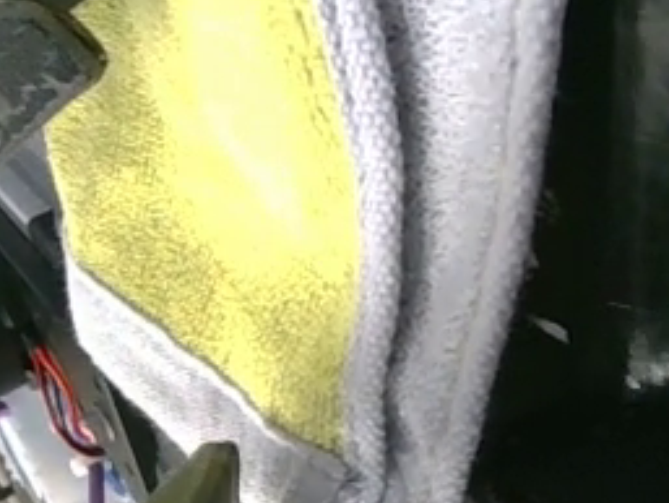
In this image, is the spot at pixel x=441, y=439 over 0.06 m away from the camera? Answer yes or no. yes
Estimate the distance from the camera to the spot at pixel x=9, y=319. In m, please. No need to be exact. Number only. 0.37
Camera-wise, the spot at pixel x=615, y=181 or the spot at pixel x=256, y=243, which is closer? spot at pixel x=615, y=181
